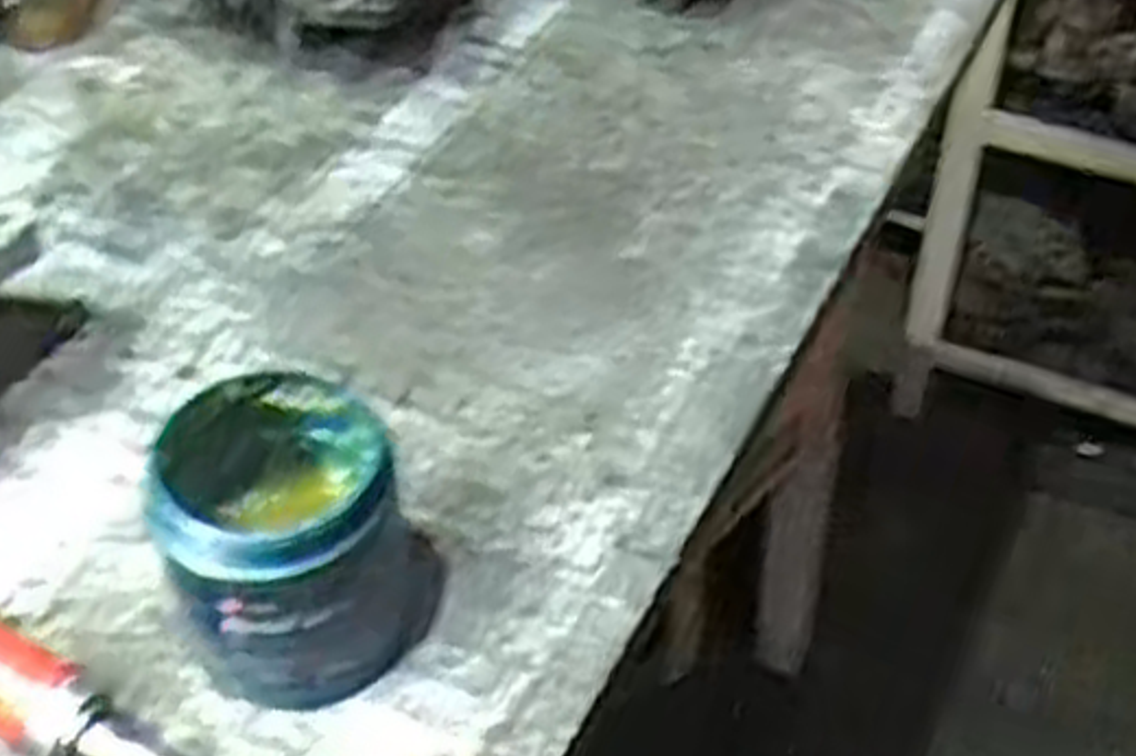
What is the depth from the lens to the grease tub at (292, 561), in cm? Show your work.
Edges: (227, 378), (350, 698)
True size across the view ~ 13.3 cm
Size in pixels = sqrt((350 - 227)**2 + (698 - 378)**2) = 343 px
Focal length ~ 1550 px
Depth = focal length * true size / size in pixels = 1550 * 13.3 / 343 = 60.1 cm
